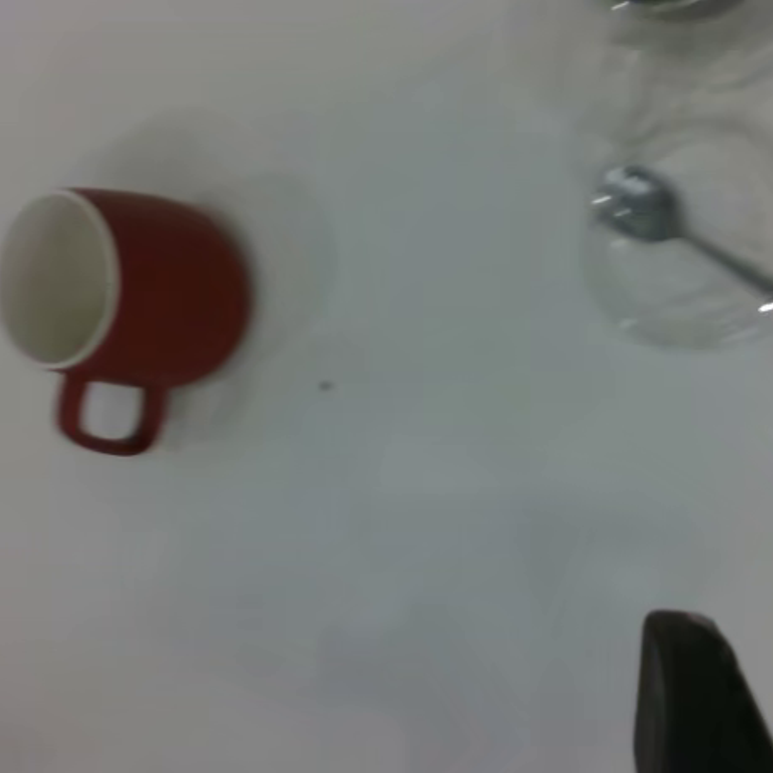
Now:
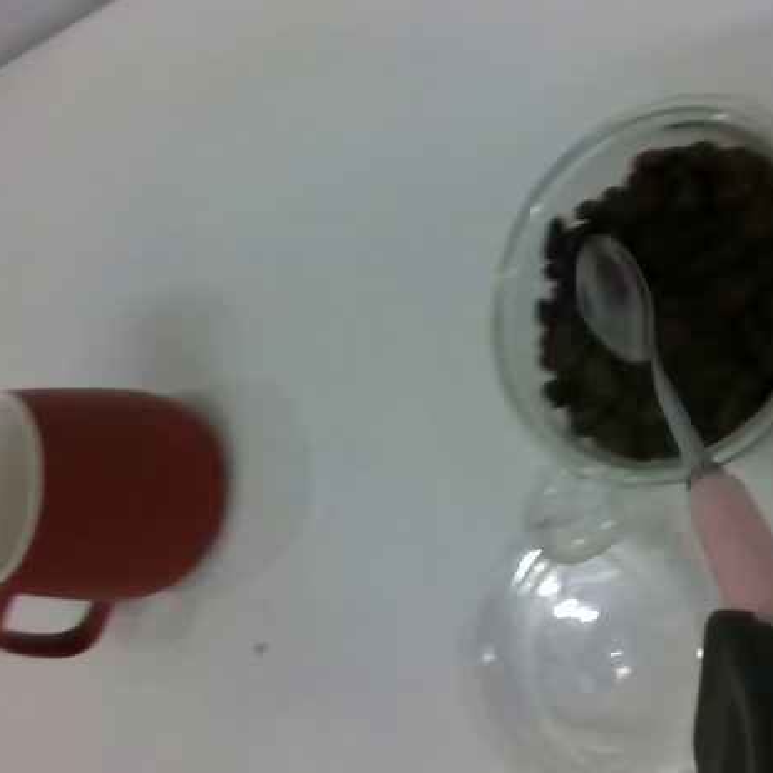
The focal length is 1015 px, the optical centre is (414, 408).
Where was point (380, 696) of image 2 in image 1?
[455, 373]
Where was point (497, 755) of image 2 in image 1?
[575, 368]
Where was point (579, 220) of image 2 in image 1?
out of view
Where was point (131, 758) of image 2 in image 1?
[205, 542]
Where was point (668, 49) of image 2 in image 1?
out of view
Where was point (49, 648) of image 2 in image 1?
[114, 447]
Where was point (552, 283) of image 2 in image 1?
out of view
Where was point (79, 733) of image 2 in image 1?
[138, 549]
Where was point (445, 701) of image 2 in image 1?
[518, 349]
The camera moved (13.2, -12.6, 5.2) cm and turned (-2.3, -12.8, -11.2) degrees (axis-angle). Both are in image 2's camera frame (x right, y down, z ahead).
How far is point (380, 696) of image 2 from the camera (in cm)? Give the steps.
Match in image 1: (455, 373)
Lens distortion: small
Corrected for the turn = (455, 373) rotated by (2.3, 12.8, 11.2) degrees = (697, 362)
Parallax in y = 362 - 696 = -334 px
Pixels from centre = 362 - 408 = -46 px
Depth = (focal length * move down - pixels from centre * move ahead) / parallax = (1015 * (-12.6) - (-46) * 5.2) / (-334) = (-12789 - (-239.2)) / (-334) = -12549.8 / (-334) = 37.6 cm
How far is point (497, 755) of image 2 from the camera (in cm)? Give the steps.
Match in image 1: (575, 368)
Lens distortion: small
Corrected for the turn = (575, 368) rotated by (2.3, 12.8, 11.2) degrees = (829, 381)
Parallax in y = 381 - 755 = -374 px
Pixels from centre = 381 - 408 = -27 px
Depth = (focal length * move down - pixels from centre * move ahead) / parallax = (1015 * (-12.6) - (-27) * 5.2) / (-374) = (-12789 - (-140.4)) / (-374) = -12648.6 / (-374) = 33.8 cm
